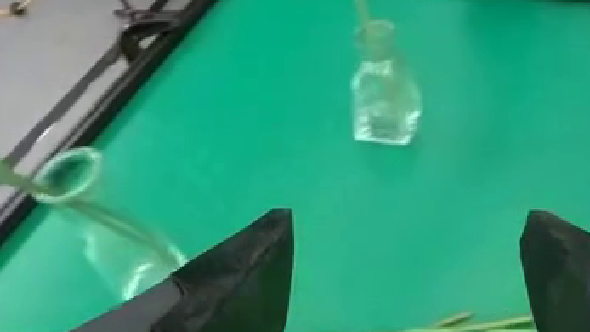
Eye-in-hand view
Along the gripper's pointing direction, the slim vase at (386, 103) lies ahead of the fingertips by fifteen inches.
